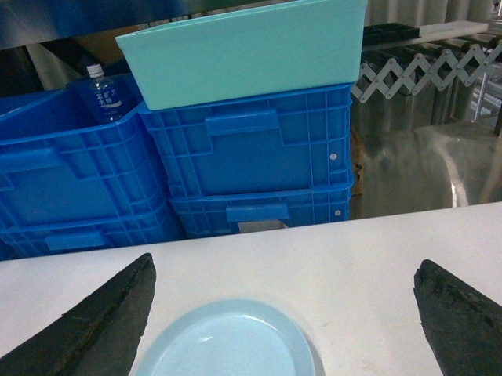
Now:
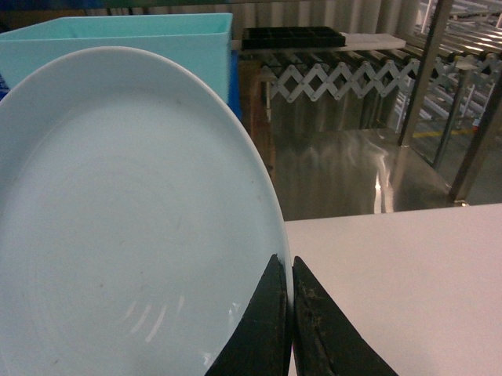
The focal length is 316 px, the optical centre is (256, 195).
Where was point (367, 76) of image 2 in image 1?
[448, 65]
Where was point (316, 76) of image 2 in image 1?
[391, 72]
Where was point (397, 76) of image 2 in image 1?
[483, 61]
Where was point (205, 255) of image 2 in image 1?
out of view
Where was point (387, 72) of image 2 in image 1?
[472, 58]
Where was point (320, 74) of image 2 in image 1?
[395, 68]
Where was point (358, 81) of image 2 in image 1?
[438, 72]
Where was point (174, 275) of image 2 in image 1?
out of view
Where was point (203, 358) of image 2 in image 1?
out of view
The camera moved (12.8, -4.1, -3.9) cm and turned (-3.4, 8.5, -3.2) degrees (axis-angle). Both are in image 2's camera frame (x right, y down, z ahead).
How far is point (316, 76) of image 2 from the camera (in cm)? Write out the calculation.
In image 1: (391, 72)
Lens distortion: small
Without the rotation = (391, 72) rotated by (3.4, -8.5, 3.2) degrees = (348, 63)
Parallax in x = 348 - 316 = 32 px
Pixels from centre = 348 - 256 = 92 px
Depth = (focal length × move right - pixels from centre × move ahead) / parallax = (316 × 12.8 - 92 × (-3.9)) / 32 = (4044.8 - (-358.8)) / 32 = 4403.6 / 32 = 137.6 cm
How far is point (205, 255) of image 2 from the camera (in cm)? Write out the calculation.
In image 1: out of view, so can't triangulate
Depth ≈ 11.8 cm
